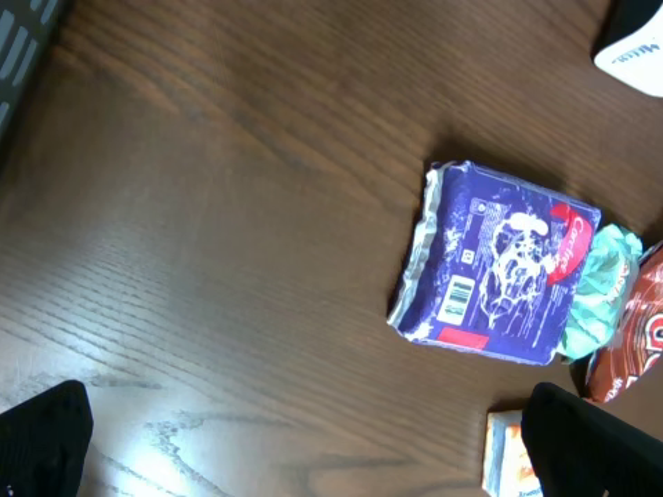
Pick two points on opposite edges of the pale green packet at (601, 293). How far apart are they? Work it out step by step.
Real size ≈ 10.8 cm
Opposite edges: (579, 357), (624, 230)
Apparent size = √((624 - 579)² + (357 - 230)²) = 135 px
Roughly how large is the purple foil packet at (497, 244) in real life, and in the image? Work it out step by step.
Real size ≈ 12.4 cm
Opposite edges: (463, 350), (518, 180)
Apparent size = √((518 - 463)² + (350 - 180)²) = 179 px
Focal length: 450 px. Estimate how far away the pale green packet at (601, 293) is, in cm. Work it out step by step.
Depth = focal length × real size / apparent size = 450 × 10.8 / 135 = 36.0 cm
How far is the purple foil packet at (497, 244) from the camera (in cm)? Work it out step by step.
Depth = focal length × real size / apparent size = 450 × 12.4 / 179 = 31.2 cm
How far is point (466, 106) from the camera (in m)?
0.35
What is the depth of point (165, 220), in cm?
30.9
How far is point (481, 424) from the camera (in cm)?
39.0
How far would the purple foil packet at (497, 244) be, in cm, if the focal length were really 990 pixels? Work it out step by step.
Depth = focal length × real size / apparent size = 990 × 12.4 / 179 = 68.6 cm
